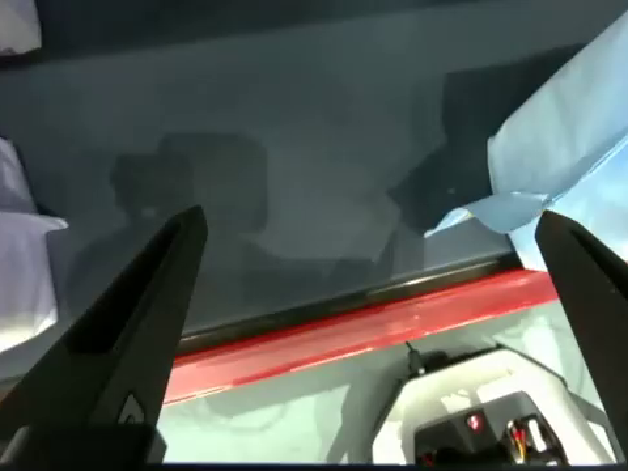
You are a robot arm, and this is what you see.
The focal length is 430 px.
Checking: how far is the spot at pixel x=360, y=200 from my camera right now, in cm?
Maybe 20.9 cm.

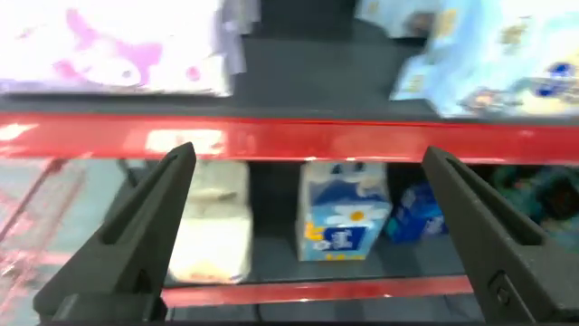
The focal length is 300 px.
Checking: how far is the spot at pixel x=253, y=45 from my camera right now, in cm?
Maybe 35.7 cm.

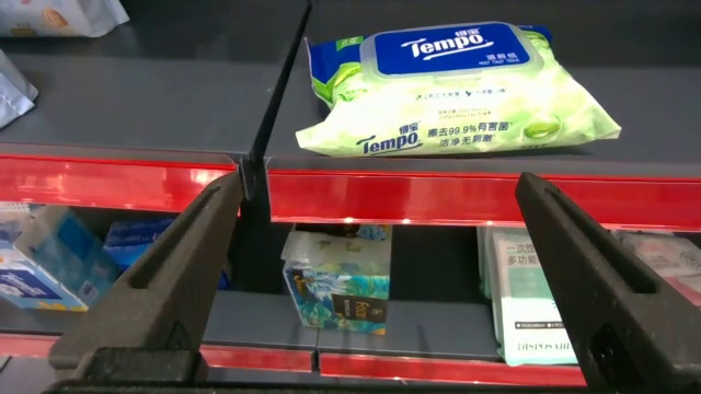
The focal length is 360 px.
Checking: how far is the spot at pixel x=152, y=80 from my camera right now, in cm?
Maybe 32.5 cm.

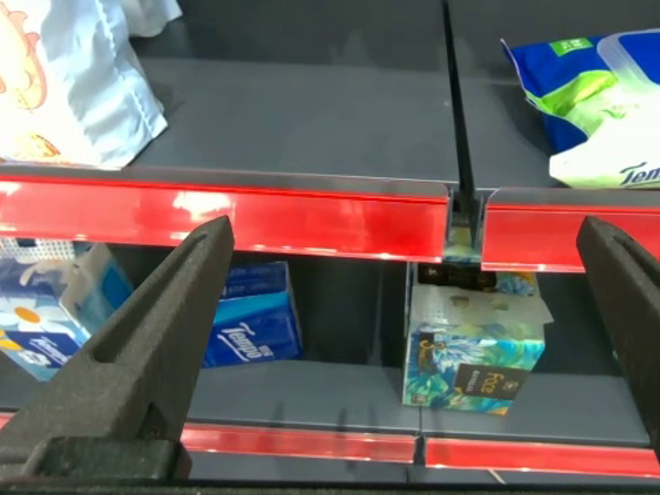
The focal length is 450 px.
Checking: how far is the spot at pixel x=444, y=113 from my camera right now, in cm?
Maybe 29.1 cm.

